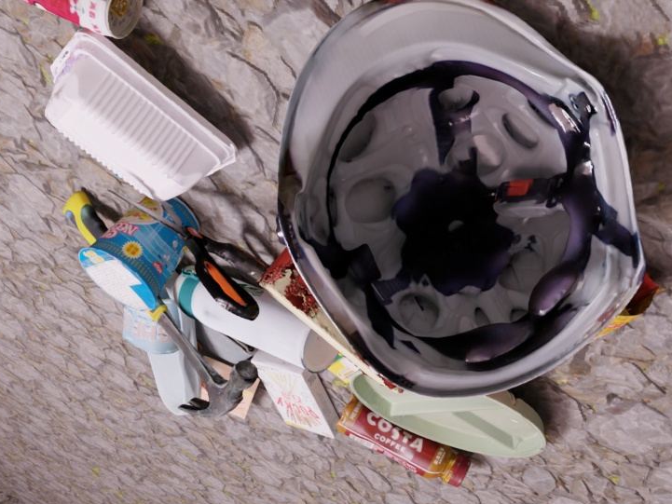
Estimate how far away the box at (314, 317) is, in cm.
81.8
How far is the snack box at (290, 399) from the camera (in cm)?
117.4
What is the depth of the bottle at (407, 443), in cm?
109.6
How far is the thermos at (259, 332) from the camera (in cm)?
97.8
